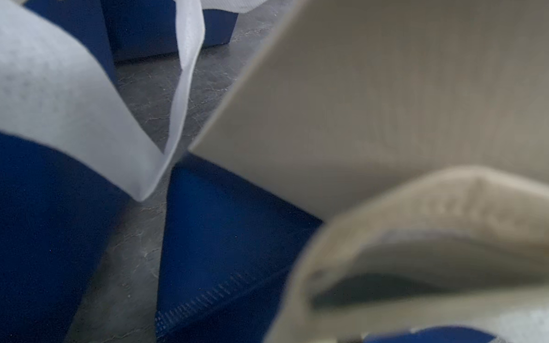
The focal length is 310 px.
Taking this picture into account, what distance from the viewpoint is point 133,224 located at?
0.261 m

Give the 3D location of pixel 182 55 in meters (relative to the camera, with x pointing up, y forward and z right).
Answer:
(0.047, 0.139, -0.038)

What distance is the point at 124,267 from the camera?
0.245m

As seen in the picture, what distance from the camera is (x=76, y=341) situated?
22.0 cm

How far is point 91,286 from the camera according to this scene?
0.775 feet

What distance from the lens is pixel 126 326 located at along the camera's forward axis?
0.228 metres

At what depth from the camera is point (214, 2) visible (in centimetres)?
19.7

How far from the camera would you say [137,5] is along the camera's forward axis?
0.258 metres

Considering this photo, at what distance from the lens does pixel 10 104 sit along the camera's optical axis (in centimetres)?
6.8

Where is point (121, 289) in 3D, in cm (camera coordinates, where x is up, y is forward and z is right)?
(-7.4, 23.8, -10.0)

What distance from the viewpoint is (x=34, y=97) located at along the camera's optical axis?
0.229ft
